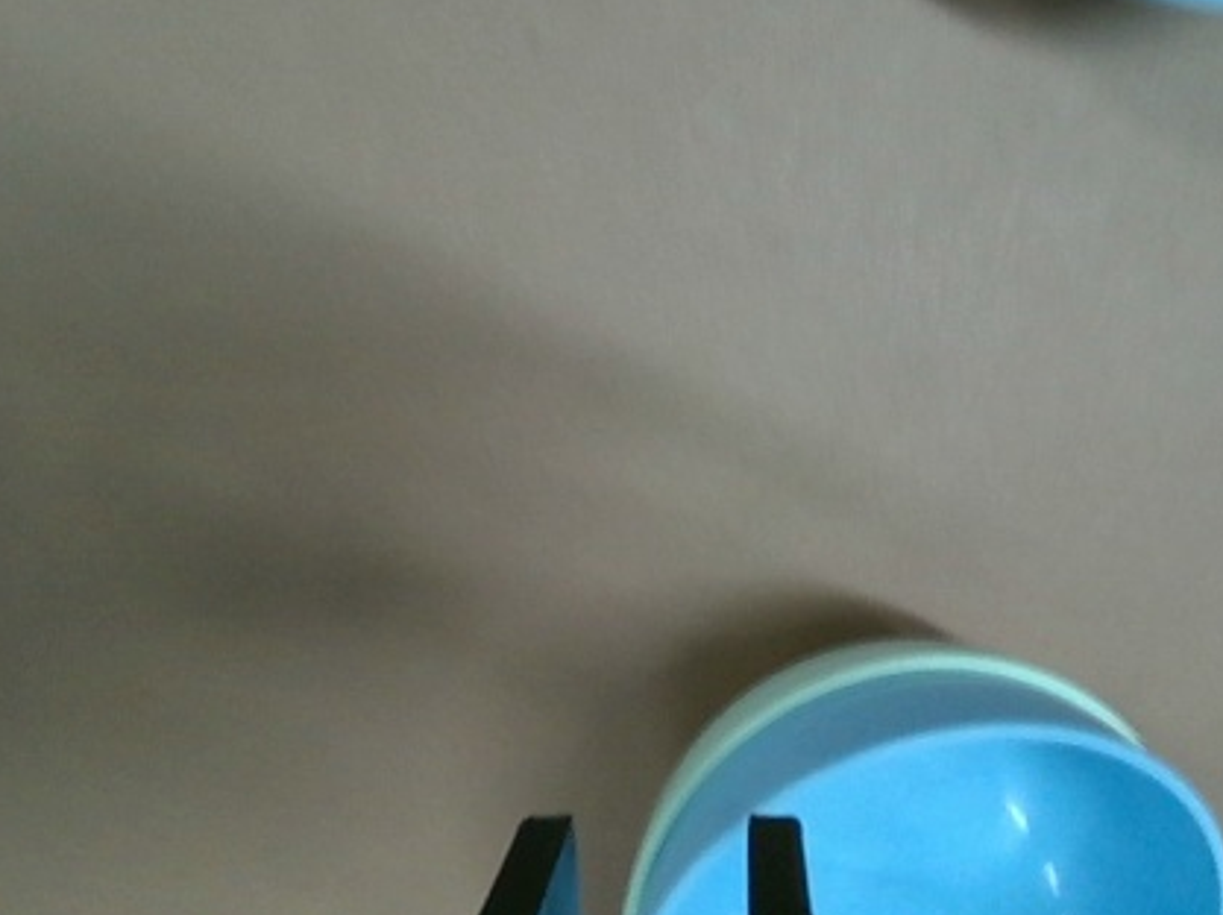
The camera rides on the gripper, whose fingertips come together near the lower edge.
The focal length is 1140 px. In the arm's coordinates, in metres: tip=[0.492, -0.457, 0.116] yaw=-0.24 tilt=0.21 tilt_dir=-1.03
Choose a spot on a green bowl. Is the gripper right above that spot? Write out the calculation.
Green bowl: at (743, 722)
Spot straight below the gripper: (617, 586)
Gap right in the image ≈ 0.023 m
Gap up in the image ≈ -0.016 m
Image right, in the arm's axes = (cos(yaw), sin(yaw)) = (cos(-0.24), sin(-0.24)) = (0.971, -0.238)
Image up, in the arm's axes = (-sin(yaw), cos(yaw)) = (0.238, 0.971)
Move = gap right * image right + gap up * image up = 0.023 * (0.971, -0.238) + (-0.016) * (0.238, 0.971) = (0.019, -0.021) m
Target = tip + move = (0.492, -0.457) + (0.019, -0.021) = (0.511, -0.478) m
Distance to move = sqrt(0.019^2 + (-0.021)^2) = 0.028 m
Lined up (within 0.02 m)? 0.028 >= 0.02, so no
